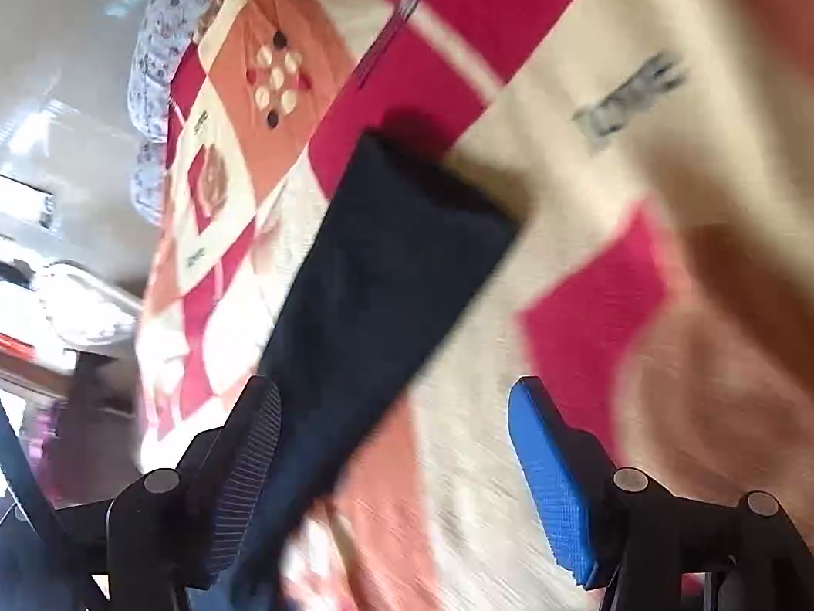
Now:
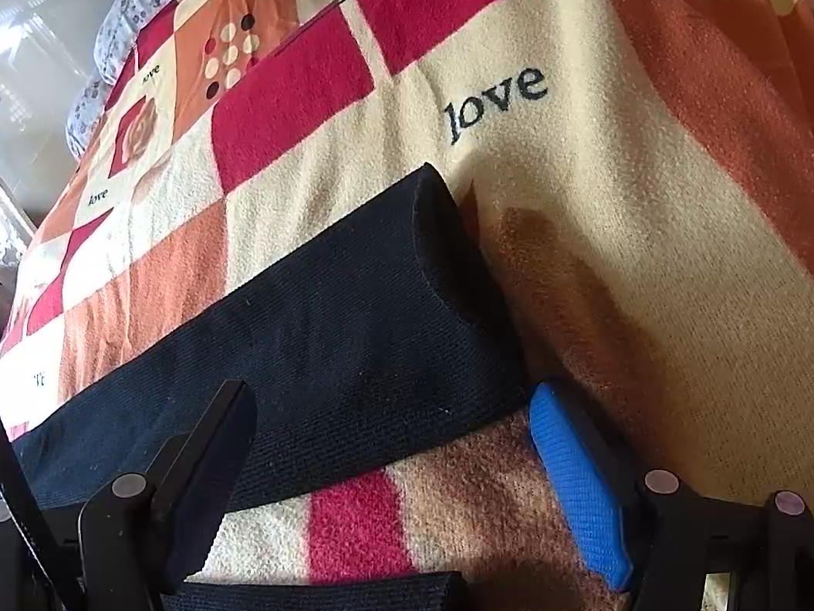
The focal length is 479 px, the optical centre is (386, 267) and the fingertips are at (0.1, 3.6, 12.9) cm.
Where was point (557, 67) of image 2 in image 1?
[682, 48]
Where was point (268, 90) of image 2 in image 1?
[366, 124]
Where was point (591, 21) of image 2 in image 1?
out of view
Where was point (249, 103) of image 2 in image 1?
[351, 145]
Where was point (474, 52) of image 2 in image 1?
[586, 47]
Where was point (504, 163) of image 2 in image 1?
[665, 172]
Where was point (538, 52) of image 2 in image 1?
[656, 35]
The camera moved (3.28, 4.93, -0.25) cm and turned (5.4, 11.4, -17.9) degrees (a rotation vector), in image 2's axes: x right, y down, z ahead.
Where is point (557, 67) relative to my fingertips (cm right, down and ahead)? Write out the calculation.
In image 1: (682, 48)
Lens distortion: large, but it has little effect on this depth
Without the rotation = (682, 48) rotated by (-5.4, -11.4, 17.9) degrees = (597, 193)
Parallax in y = 193 - 67 = 126 px
Pixels from centre = 193 - 267 = -74 px
Depth = (focal length × move down - pixels from centre × move ahead) / parallax = (479 × 4.93 - (-74) × (-0.25)) / 126 = (2361.47 - 18.5) / 126 = 2342.97 / 126 = 18.6 cm
Right of the camera ≈ 7.5 cm
Down from the camera ≈ -8.7 cm
Offset = (right, down, depth) - fingertips = (7.5, -8.7, 18.6) - (0.1, 3.6, 12.9) = (7.4, -12.3, 5.7) cm
Would closing now pinch that exact spot? no
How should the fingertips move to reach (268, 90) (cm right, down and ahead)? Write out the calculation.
In image 1: (366, 124)
Lens distortion: too large to triangulate
Depth ≈ 29.2 cm
Right of the camera ≈ -7.7 cm
Down from the camera ≈ -11.6 cm
Offset = (right, down, depth) - fingertips = (-7.7, -11.6, 29.2) - (0.1, 3.6, 12.9) = (-7.8, -15.2, 16.3) cm
Would closing now pinch that exact spot? no
